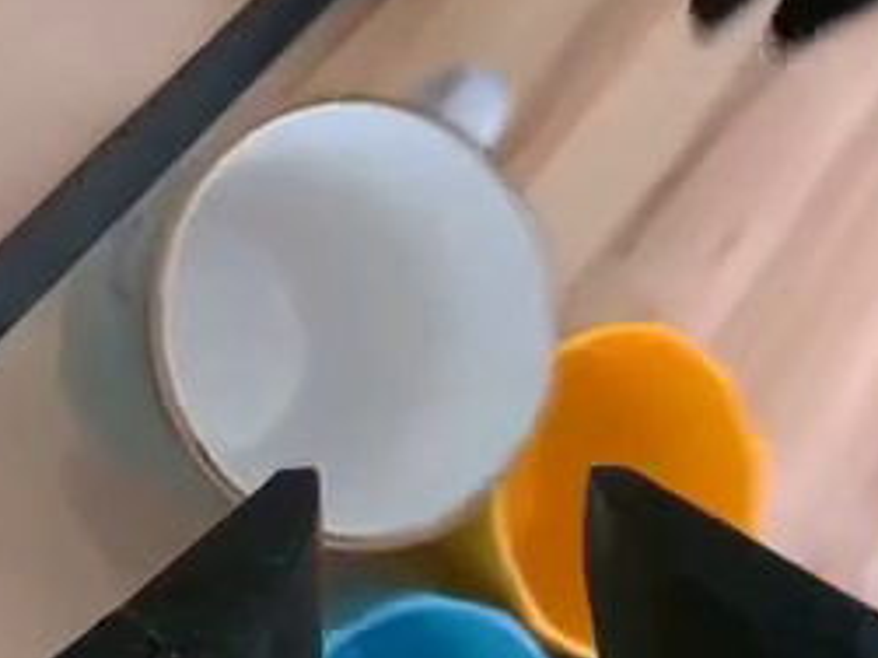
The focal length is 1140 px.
quick one: does the orange mug at (641, 411) move right or left to get to the white mug at (362, 215)?
[A] right [B] left
=> B
From this view, does the white mug at (362, 215) appear narrower than 60 mm?
[A] No [B] Yes
=> A
To head to the orange mug at (641, 411), should the white mug at (362, 215) move down or up in the image?
[A] up [B] down
=> B
